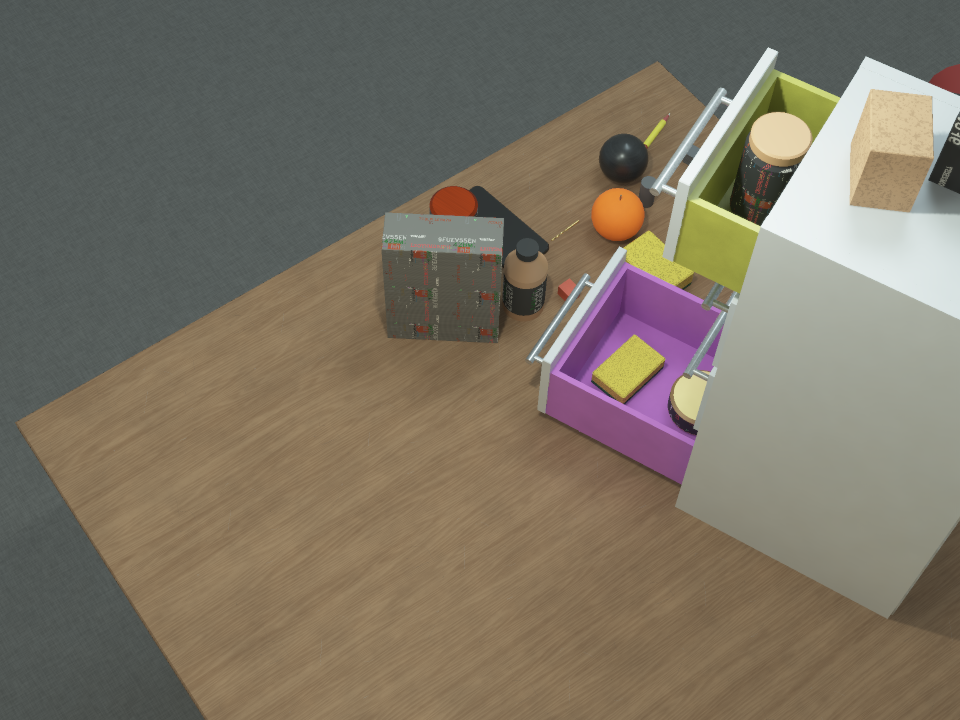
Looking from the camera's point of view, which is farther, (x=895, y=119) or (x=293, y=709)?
(x=293, y=709)

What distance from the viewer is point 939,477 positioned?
150.1 cm

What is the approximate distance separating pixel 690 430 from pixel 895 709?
1.399ft

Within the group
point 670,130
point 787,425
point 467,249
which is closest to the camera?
point 787,425

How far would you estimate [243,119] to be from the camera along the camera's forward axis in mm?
3370

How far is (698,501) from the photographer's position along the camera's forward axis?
1.821 metres

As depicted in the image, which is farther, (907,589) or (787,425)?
(907,589)

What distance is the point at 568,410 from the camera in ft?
6.156

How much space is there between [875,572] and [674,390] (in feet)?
1.149

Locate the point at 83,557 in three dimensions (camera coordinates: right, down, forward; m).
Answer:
(-0.768, 0.382, 2.792)

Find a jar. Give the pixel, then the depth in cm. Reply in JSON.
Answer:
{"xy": [768, 164], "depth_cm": 143.8}

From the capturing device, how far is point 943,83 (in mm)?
1911

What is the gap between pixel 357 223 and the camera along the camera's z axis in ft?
10.560

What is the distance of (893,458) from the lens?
1.520 metres

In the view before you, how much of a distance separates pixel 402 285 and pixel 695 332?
15.76 inches

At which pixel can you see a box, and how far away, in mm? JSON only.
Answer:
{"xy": [442, 276], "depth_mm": 1857}

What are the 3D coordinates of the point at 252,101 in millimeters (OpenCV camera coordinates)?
(-536, -609, 3399)

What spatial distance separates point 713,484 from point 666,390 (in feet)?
0.670

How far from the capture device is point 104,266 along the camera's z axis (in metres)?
3.147
